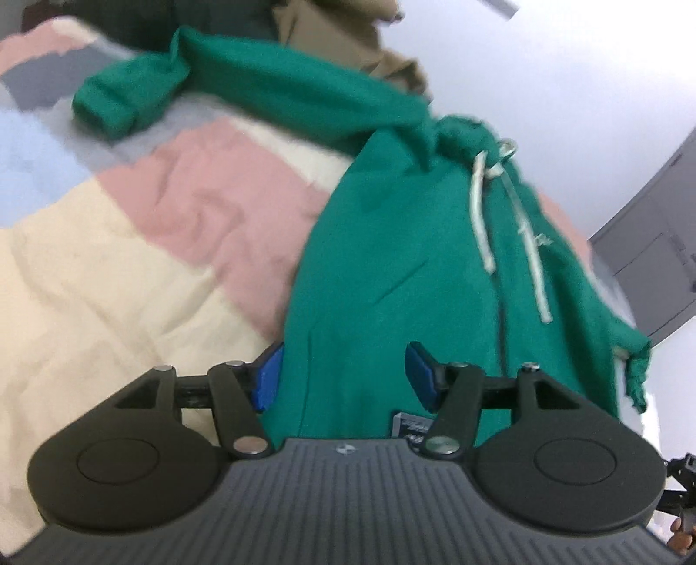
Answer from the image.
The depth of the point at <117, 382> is 0.139 m.
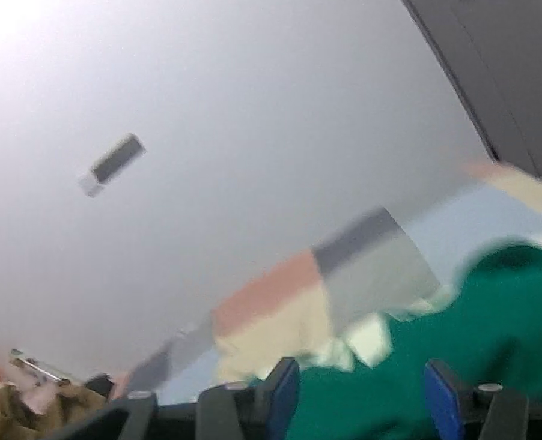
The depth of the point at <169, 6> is 1.699 m.
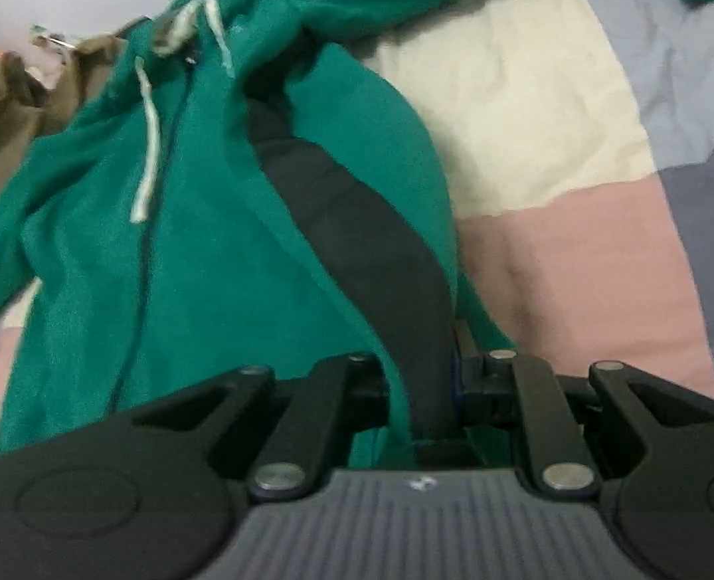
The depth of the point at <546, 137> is 0.236 m.
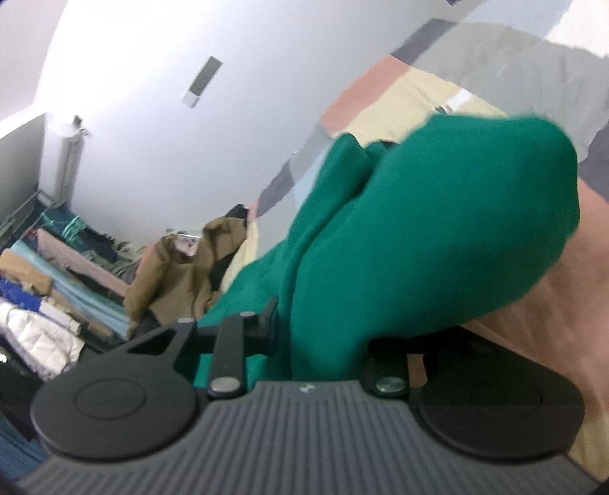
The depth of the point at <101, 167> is 1.687 m.
